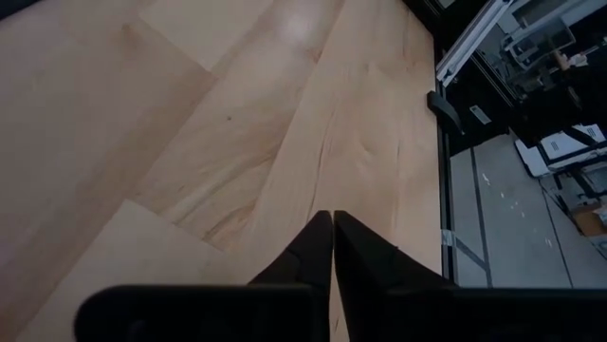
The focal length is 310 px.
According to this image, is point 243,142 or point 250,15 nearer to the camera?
point 243,142

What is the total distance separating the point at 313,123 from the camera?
7.87 inches

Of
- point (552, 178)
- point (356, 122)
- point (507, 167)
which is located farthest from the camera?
point (552, 178)

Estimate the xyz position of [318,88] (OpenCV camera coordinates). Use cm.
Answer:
(0.9, -6.1, 21.9)

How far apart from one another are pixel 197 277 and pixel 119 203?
40mm

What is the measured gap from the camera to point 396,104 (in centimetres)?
28.7

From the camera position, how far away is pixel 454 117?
34.1cm

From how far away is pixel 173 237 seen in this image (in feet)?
0.388

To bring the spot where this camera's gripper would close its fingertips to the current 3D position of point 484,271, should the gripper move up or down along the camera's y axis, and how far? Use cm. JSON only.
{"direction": "down", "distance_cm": 62.9}

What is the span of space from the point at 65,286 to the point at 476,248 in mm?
2417

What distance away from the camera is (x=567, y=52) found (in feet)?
11.382

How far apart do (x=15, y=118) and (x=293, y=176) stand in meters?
0.115

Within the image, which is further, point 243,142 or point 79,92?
point 243,142

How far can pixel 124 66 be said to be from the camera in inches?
5.28

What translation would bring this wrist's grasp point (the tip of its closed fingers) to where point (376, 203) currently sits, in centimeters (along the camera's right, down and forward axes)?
(3.7, 0.1, 9.8)

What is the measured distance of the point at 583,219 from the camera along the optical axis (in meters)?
3.607

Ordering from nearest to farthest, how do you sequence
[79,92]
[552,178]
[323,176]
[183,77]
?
[79,92]
[183,77]
[323,176]
[552,178]

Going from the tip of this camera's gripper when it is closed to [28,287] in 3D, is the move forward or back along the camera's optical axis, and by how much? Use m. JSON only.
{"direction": "back", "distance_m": 0.021}

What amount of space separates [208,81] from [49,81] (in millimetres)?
66

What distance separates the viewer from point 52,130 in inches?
4.24

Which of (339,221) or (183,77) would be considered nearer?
(339,221)

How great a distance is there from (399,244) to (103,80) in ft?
0.616

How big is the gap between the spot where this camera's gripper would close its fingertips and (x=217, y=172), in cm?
6.3

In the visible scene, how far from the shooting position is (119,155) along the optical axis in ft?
0.388

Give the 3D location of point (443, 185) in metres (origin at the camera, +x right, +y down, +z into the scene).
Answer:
(0.126, 0.010, 0.280)

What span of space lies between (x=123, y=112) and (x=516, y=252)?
3.055m

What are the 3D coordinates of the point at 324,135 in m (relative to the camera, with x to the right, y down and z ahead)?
(0.012, -0.026, 0.203)
